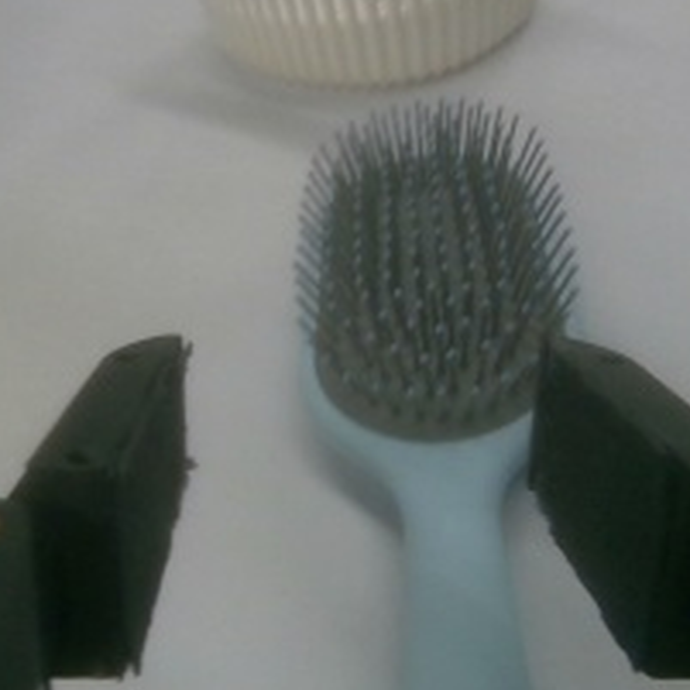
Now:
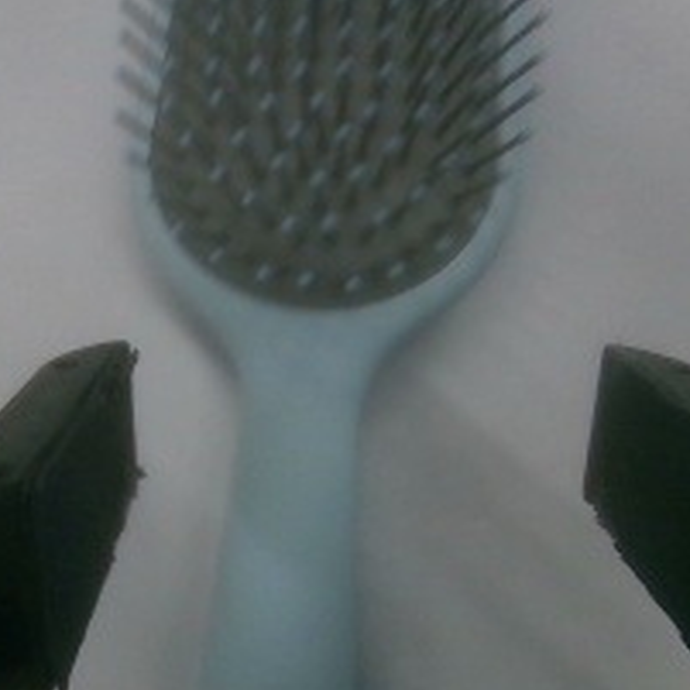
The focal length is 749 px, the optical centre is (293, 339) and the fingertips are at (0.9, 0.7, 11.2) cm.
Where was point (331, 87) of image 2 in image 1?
[437, 280]
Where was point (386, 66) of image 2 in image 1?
[471, 264]
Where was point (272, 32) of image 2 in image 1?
[393, 258]
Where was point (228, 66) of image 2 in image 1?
[369, 278]
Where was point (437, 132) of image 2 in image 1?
[513, 296]
